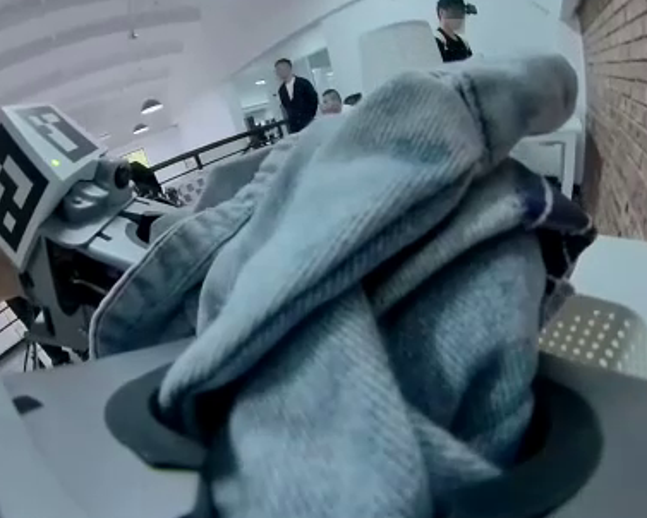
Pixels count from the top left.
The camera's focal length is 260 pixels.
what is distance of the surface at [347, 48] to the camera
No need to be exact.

about 8 ft

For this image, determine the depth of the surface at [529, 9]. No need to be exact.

about 3 ft

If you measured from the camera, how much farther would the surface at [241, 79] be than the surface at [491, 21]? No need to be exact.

about 8 ft

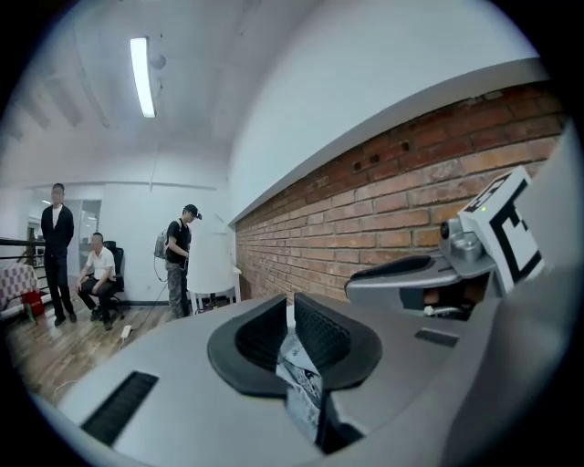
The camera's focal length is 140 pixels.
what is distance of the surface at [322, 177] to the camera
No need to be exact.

about 2 ft

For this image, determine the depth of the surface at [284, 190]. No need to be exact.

about 3 ft

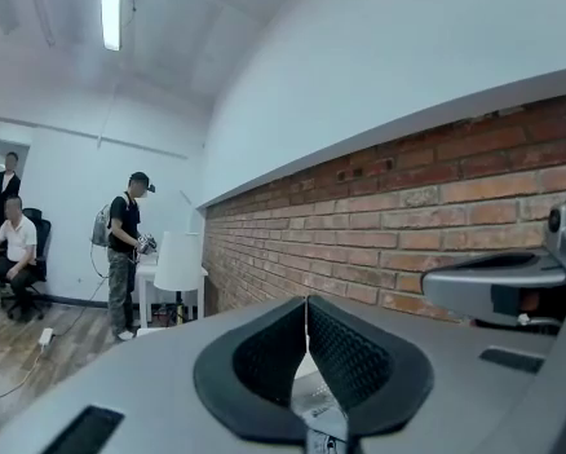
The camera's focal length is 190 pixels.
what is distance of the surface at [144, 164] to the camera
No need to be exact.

about 7 ft

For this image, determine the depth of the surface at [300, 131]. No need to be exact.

about 2 ft

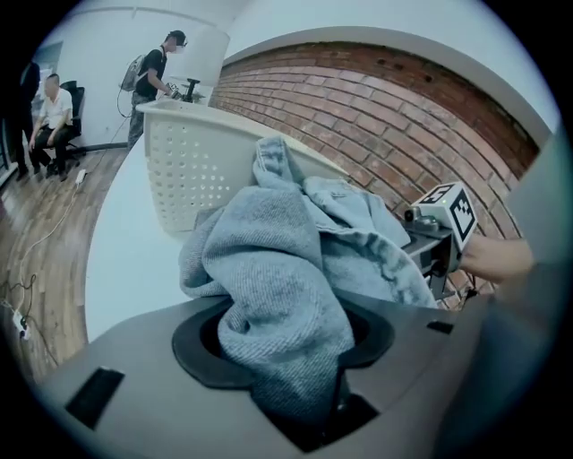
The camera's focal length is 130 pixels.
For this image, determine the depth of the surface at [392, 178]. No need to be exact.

about 1 ft

